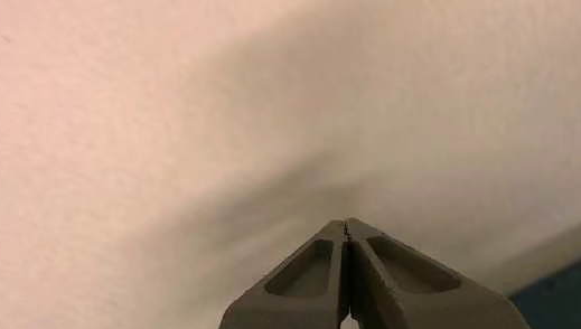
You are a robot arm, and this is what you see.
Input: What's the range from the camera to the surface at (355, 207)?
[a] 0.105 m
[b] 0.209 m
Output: [b] 0.209 m
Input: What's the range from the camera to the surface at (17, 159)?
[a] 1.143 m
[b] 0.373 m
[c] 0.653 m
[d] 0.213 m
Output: [d] 0.213 m
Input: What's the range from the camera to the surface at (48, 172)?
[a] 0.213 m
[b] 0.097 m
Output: [a] 0.213 m
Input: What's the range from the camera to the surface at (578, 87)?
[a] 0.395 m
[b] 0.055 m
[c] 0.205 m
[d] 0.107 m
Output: [c] 0.205 m
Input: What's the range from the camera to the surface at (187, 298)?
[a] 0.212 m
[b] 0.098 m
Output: [a] 0.212 m
